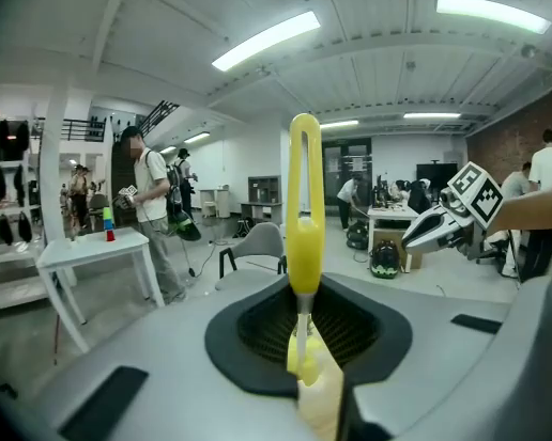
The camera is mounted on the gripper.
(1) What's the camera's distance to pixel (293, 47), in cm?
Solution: roughly 131.8 centimeters
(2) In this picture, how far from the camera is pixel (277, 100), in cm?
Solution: roughly 279.6 centimeters
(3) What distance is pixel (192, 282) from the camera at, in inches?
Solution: roughly 74.8 inches
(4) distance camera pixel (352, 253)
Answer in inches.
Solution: roughly 95.2 inches
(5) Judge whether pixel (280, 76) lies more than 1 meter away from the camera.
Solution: yes
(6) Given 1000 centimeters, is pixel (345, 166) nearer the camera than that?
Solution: yes
